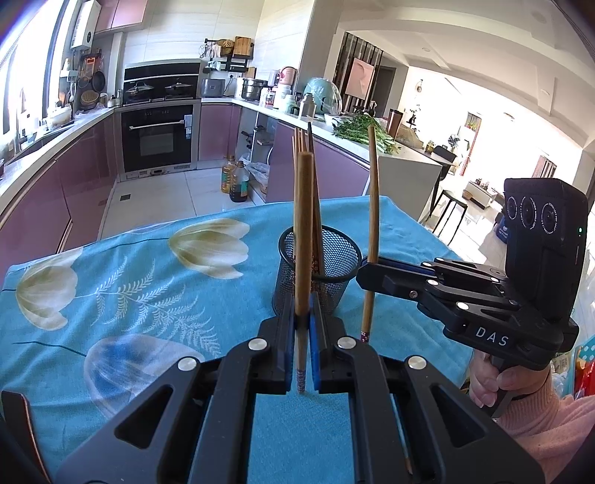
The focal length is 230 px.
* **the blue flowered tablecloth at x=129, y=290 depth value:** 230 millimetres
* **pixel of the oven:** x=156, y=138
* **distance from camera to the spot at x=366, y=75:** 2973 millimetres
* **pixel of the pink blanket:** not visible
